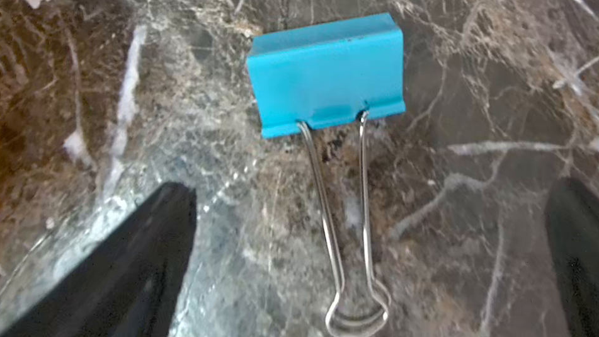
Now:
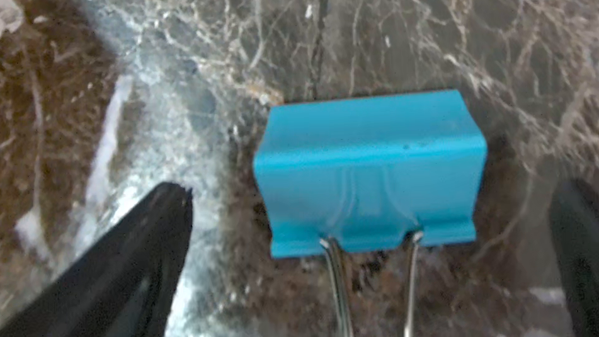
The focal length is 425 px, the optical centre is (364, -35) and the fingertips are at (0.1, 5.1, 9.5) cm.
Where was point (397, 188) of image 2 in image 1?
[348, 78]
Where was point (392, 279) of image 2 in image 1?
[350, 150]
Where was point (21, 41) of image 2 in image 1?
[56, 7]
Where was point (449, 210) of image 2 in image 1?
[387, 95]
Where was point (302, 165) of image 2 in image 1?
[279, 60]
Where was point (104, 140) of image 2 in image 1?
[128, 74]
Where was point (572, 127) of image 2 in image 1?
[470, 32]
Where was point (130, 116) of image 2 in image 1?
[147, 54]
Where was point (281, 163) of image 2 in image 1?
[265, 60]
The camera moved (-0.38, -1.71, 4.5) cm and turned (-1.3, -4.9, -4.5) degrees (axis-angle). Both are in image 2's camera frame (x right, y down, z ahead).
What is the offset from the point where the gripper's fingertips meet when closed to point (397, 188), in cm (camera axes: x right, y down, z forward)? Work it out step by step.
Same point in image 1: (348, 78)
Lens distortion: small
Without the rotation = (348, 78) rotated by (1.3, 4.9, 4.5) degrees = (376, 68)
Disparity in y = 68 − 188 = -120 px
Pixels from centre = 68 − (-35) = 103 px
Depth = (focal length × move down − pixels from centre × move ahead) / disparity = (425 × (-1.71) − 103 × 4.5) / (-120) = (-726.75 − 463.5) / (-120) = -1190.25 / (-120) = 9.9 cm
Right of the camera ≈ 0.8 cm
Down from the camera ≈ 4.9 cm
From the fingertips = (right, down, depth) − fingertips = (0.8, 4.9, 9.9) − (0.1, 5.1, 9.5) = (0.7, -0.2, 0.4) cm
Would closing now pinch that exact spot? yes
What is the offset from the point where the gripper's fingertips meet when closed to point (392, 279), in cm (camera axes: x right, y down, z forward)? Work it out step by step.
Same point in image 1: (350, 150)
Lens distortion: small
Without the rotation = (350, 150) rotated by (1.3, 4.9, 4.5) degrees = (372, 138)
Disparity in y = 138 − 279 = -141 px
Pixels from centre = 138 − (-35) = 173 px
Depth = (focal length × move down − pixels from centre × move ahead) / disparity = (425 × (-1.71) − 173 × 4.5) / (-141) = (-726.75 − 778.5) / (-141) = -1505.25 / (-141) = 10.7 cm
Right of the camera ≈ 0.7 cm
Down from the camera ≈ 7.4 cm
From the fingertips = (right, down, depth) − fingertips = (0.7, 7.4, 10.7) − (0.1, 5.1, 9.5) = (0.6, 2.3, 1.2) cm
Would closing now pinch that exact spot? no
